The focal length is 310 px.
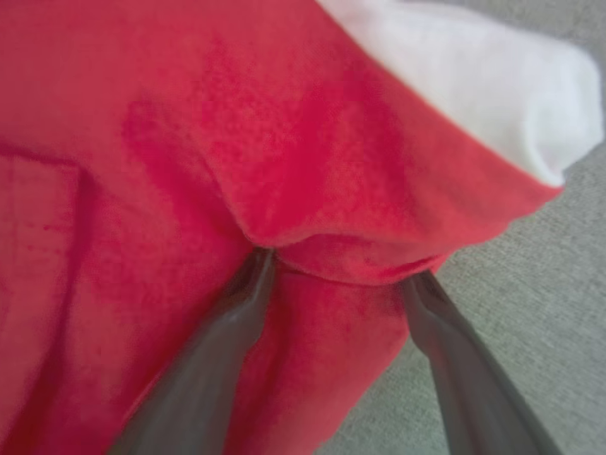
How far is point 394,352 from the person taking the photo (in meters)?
0.095

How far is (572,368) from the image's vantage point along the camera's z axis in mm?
92

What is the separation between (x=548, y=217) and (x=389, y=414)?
3.16 inches

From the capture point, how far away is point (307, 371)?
0.305 ft

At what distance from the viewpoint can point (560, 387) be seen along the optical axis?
0.092 m

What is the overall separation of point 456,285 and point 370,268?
0.094ft

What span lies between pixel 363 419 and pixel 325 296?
0.133ft

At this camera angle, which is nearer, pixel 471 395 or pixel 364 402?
pixel 471 395

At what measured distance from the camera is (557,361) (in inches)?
3.64

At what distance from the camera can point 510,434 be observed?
5.2 cm

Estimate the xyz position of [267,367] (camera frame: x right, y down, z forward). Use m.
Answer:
(-0.011, 0.042, 0.095)

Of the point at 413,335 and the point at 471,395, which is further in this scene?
the point at 413,335

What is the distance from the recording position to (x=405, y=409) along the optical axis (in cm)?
9.5

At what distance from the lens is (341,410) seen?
0.093 m

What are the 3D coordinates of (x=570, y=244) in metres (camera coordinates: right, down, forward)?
(0.086, 0.006, 0.094)

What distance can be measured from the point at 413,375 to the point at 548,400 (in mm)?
45

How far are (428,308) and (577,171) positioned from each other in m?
0.072

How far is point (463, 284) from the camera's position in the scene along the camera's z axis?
95 millimetres

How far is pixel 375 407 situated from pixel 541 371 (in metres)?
0.054

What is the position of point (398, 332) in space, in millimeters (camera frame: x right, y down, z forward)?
(29, 32, 95)

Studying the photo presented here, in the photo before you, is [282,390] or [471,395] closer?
[471,395]
